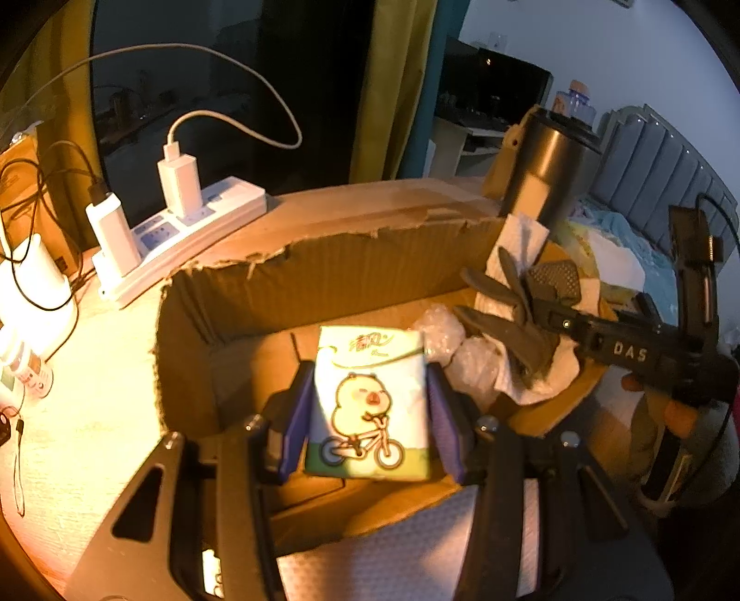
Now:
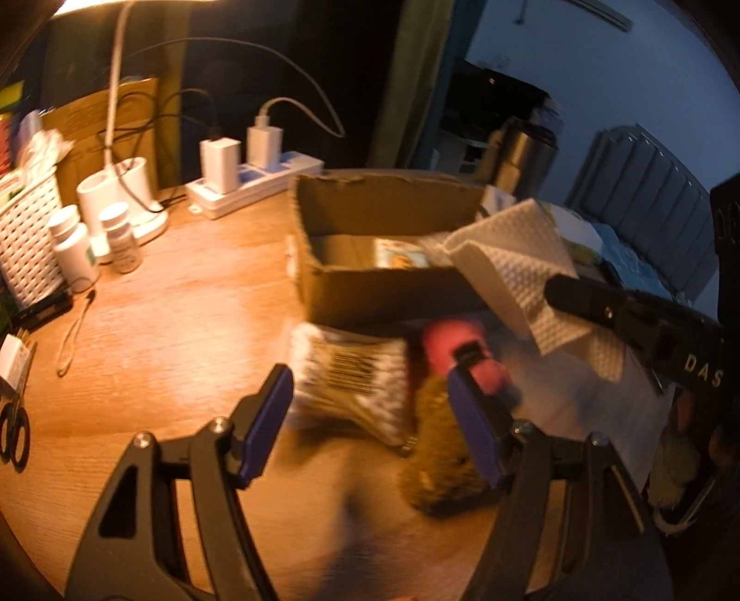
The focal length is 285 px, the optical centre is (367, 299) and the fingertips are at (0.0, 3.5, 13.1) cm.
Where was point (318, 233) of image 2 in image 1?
[239, 336]
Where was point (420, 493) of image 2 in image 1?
out of view
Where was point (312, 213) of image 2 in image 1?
[220, 313]
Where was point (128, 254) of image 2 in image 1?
[34, 382]
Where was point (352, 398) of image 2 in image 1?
out of view
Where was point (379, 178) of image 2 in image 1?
[323, 241]
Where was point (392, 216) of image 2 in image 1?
[355, 287]
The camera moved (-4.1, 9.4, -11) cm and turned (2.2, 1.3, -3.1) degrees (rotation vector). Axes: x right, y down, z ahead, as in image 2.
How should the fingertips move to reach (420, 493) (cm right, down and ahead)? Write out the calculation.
Same point in image 1: out of view, so can't triangulate
Depth ≈ 12.1 cm
Right of the camera ≈ 2.7 cm
Down from the camera ≈ 10.1 cm
Offset = (right, down, depth) - fingertips = (2.7, 10.1, 12.1) - (0.0, 3.5, 13.1) = (2.7, 6.6, -1.0) cm
If I closed now, would that point be between the fingertips? no
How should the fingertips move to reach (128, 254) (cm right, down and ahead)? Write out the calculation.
Same point in image 1: (34, 382)
Lens distortion: too large to triangulate
Depth ≈ 19.0 cm
Right of the camera ≈ -22.0 cm
Down from the camera ≈ -4.1 cm
Offset = (right, down, depth) - fingertips = (-22.0, -4.1, 19.0) - (0.0, 3.5, 13.1) = (-22.0, -7.6, 5.9) cm
If I closed now, would that point be between the fingertips? no
